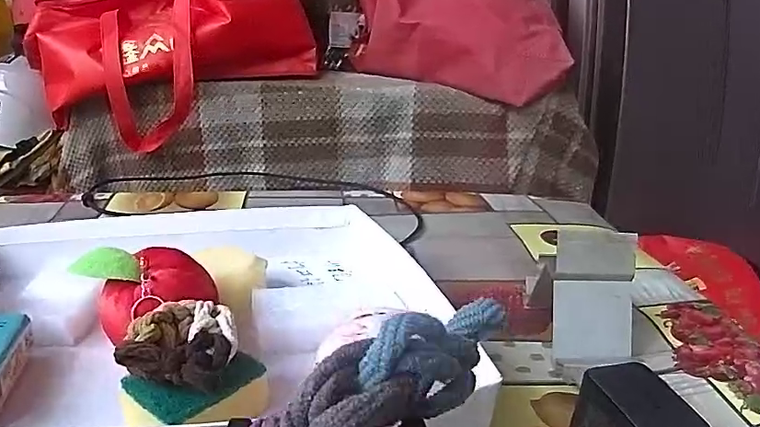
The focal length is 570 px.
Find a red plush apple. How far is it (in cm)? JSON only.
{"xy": [150, 277], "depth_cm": 28.4}
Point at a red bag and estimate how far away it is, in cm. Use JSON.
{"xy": [212, 7], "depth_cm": 64.1}
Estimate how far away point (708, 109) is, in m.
0.650
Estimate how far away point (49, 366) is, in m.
0.292
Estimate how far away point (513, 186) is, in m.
0.689
